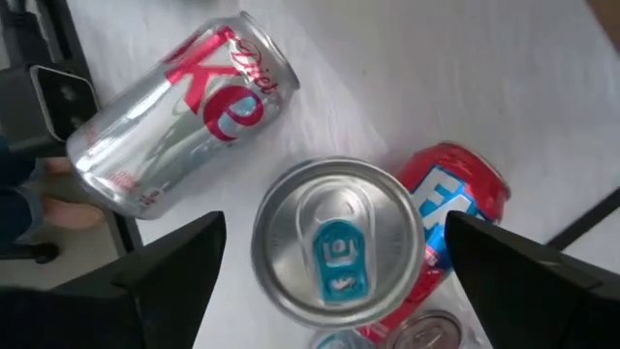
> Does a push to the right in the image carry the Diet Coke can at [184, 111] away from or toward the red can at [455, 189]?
Toward.
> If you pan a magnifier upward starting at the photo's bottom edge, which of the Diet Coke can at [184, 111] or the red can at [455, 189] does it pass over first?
The red can.
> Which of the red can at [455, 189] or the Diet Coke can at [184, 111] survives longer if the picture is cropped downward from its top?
The red can.
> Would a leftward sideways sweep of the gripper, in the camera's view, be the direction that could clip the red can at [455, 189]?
No.
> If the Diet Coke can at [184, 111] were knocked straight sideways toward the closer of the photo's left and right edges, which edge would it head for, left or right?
Left.
